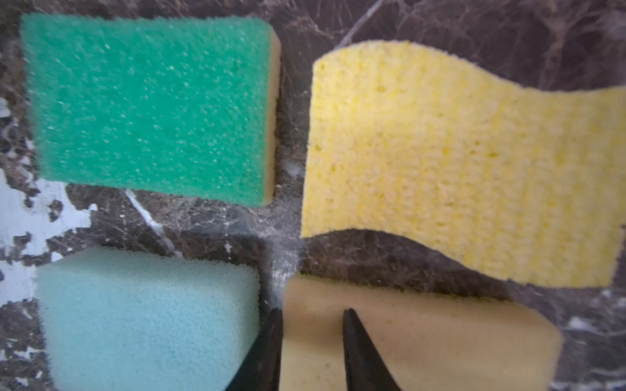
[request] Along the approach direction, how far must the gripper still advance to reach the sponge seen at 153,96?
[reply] 0.039 meters
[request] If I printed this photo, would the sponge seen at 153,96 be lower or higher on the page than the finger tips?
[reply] higher
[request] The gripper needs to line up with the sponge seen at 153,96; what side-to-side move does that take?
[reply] 0.069 meters to the left
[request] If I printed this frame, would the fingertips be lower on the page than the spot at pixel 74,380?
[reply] no
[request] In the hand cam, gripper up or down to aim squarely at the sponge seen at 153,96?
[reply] up
